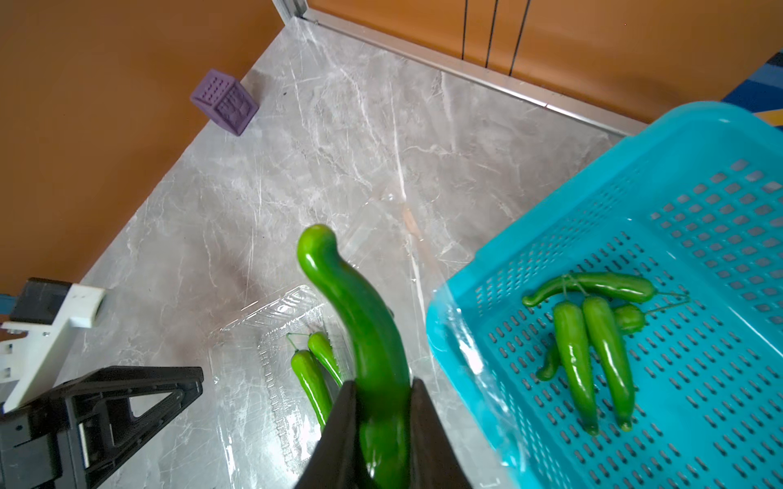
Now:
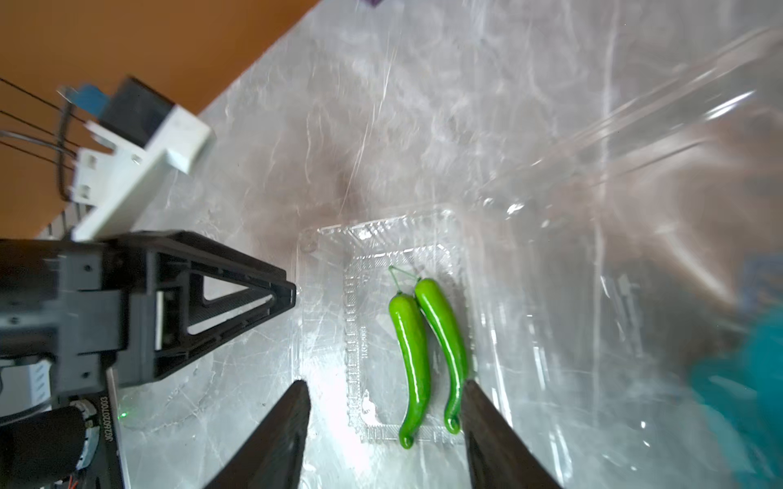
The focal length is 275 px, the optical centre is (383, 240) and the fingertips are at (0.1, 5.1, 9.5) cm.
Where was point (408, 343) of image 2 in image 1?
[310, 387]
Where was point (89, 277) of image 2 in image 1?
[21, 433]
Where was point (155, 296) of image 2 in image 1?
[77, 428]
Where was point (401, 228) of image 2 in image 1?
[291, 301]
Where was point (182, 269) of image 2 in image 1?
[97, 400]
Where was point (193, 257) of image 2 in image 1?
[103, 389]
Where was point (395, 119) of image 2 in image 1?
[272, 218]
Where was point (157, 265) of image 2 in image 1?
[74, 406]
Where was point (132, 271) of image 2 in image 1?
[56, 417]
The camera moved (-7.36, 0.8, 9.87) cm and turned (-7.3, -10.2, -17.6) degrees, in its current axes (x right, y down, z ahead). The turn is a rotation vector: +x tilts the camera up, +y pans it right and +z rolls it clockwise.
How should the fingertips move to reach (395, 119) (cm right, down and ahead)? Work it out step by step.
Same point in image 1: (272, 218)
Lens distortion: small
Corrected for the turn = (272, 218) rotated by (7.3, 10.2, 17.6) degrees = (340, 160)
Parallax in x = 340 - 395 = -55 px
Pixels from centre = 340 - 383 = -43 px
Depth = (focal length · move right - pixels from centre · move ahead) / parallax = (275 · (-7.36) - (-43) · 9.87) / (-55) = (-2024 - (-424.41)) / (-55) = -1599.59 / (-55) = 29.1 cm
Right of the camera ≈ 1.2 cm
Down from the camera ≈ -11.9 cm
From the fingertips = (right, down, depth) - fingertips = (1.2, -11.9, 29.1) - (0.1, 5.1, 9.5) = (1.1, -17.0, 19.6) cm
Would closing now pinch that exact spot? no
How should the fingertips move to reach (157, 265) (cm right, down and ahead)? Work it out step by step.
Same point in image 1: (74, 406)
Lens distortion: small
Corrected for the turn = (74, 406) rotated by (7.3, 10.2, 17.6) degrees = (154, 267)
Parallax in x = 154 - 157 = -3 px, too small to triangulate
Estimated depth ≈ 13.8 cm
Right of the camera = (x - centre x) · depth / focal length = (157 - 383) · 13.8 / 275 = -11.3 cm
Down from the camera = (y - centre y) · depth / focal length = (265 - 240) · 13.8 / 275 = 1.3 cm
From the fingertips = (right, down, depth) - fingertips = (-11.3, 1.3, 13.8) - (0.1, 5.1, 9.5) = (-11.4, -3.8, 4.3) cm
Would closing now pinch that exact spot? no
